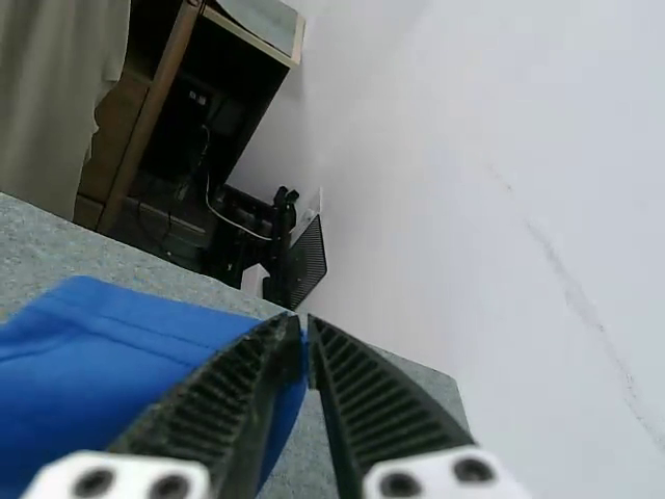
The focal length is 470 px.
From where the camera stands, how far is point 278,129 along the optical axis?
1.480 m

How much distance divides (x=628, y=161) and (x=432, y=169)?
1.252 ft

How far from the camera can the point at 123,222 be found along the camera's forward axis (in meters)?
1.332

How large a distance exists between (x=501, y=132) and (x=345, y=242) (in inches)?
18.34

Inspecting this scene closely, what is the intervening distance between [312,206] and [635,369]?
0.997 meters

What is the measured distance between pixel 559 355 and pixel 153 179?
4.266 feet

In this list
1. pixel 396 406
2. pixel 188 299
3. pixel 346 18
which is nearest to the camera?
pixel 396 406

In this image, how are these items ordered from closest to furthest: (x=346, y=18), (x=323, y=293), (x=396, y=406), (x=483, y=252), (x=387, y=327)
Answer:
(x=396, y=406)
(x=483, y=252)
(x=387, y=327)
(x=323, y=293)
(x=346, y=18)

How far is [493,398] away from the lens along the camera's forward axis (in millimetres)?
615

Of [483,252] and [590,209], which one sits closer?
[590,209]

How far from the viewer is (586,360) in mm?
526

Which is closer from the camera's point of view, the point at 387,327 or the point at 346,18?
the point at 387,327

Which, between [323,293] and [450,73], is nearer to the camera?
[450,73]

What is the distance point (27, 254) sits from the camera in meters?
0.483

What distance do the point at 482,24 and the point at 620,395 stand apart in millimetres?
701

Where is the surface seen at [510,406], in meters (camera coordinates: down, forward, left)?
(0.205, 0.588, -0.228)

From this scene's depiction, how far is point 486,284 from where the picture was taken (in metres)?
0.693

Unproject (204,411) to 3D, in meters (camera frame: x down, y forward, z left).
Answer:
(0.033, 0.092, 0.024)

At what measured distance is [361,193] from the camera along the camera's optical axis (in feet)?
3.702

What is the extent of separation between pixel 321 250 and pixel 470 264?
1.740ft

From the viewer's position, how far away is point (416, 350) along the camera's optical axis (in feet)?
2.538

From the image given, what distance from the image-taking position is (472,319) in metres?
0.695

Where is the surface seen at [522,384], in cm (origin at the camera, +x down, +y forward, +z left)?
(17.6, 58.7, -24.2)
